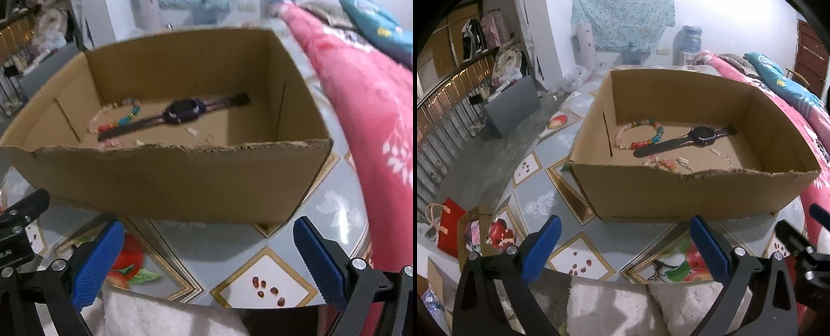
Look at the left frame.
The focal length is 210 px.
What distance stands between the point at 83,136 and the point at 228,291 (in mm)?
319

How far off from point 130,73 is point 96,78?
0.071m

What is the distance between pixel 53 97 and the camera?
23.1cm

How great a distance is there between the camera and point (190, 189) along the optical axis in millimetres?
136

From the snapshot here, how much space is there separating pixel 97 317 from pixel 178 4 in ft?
7.541

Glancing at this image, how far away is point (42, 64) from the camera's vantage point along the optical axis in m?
1.003

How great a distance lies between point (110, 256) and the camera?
87mm

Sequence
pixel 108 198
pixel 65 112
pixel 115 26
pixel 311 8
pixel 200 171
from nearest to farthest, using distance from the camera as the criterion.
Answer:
pixel 200 171 → pixel 108 198 → pixel 65 112 → pixel 311 8 → pixel 115 26

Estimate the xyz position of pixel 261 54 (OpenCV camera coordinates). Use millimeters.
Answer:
(81, -169, 273)

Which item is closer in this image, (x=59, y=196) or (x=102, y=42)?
(x=59, y=196)

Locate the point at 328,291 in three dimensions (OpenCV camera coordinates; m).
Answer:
(0.049, 0.050, 0.063)

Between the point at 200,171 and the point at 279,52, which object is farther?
the point at 279,52

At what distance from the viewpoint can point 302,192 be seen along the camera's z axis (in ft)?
0.418

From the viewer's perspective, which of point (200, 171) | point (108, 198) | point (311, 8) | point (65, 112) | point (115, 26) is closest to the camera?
point (200, 171)

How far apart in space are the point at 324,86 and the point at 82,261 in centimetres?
40.0

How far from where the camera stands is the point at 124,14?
1.472 metres

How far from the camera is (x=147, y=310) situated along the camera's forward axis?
6.06 inches

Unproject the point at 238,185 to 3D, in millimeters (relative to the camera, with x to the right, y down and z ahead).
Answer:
(19, 11, 126)

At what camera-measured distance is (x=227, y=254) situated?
6.60 inches

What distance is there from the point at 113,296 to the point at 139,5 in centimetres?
226.2

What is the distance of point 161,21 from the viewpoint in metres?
1.717

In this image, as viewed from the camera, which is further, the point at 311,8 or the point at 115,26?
the point at 115,26

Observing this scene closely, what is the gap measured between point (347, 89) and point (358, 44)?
32.8cm
